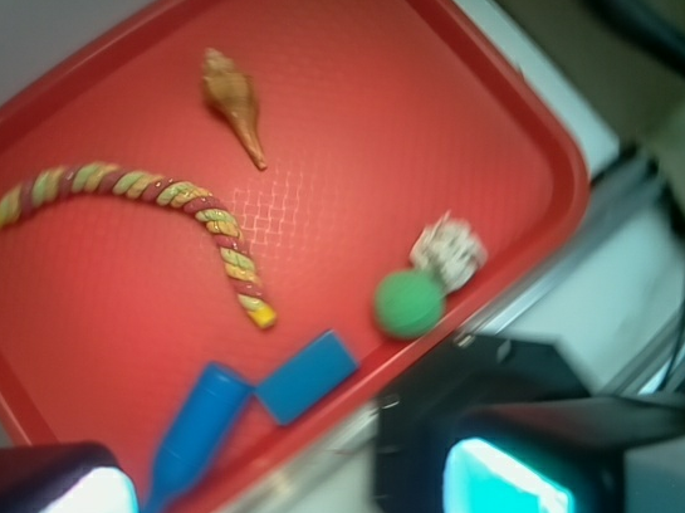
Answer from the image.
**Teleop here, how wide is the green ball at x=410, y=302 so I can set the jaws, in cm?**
Just about 4.1cm.

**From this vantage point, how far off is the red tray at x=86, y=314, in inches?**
Depth: 10.7in.

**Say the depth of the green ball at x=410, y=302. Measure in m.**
It's about 0.245m away.

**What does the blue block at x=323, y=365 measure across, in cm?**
I'd put it at 3.0cm.

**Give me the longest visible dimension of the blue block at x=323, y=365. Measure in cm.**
About 6.0cm.

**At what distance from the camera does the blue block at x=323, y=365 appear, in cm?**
Looks like 25.4cm.

